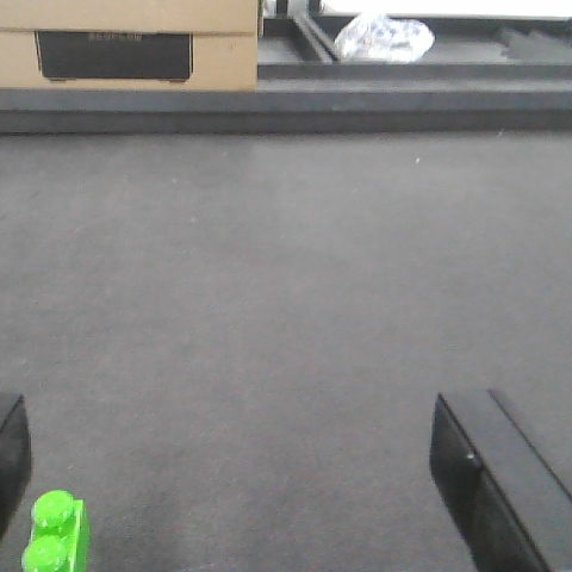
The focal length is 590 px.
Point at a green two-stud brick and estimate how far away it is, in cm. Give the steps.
Location: (57, 538)
Edges: (31, 530), (89, 530)
Apparent size = 89 - 31 = 58 px
True size ~ 4.0 cm
Distance = focal length * true size / apparent size = 590 * 4.0 / 58 = 40.7 cm
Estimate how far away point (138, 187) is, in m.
0.858
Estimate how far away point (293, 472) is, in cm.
46.9
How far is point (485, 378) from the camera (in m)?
0.559
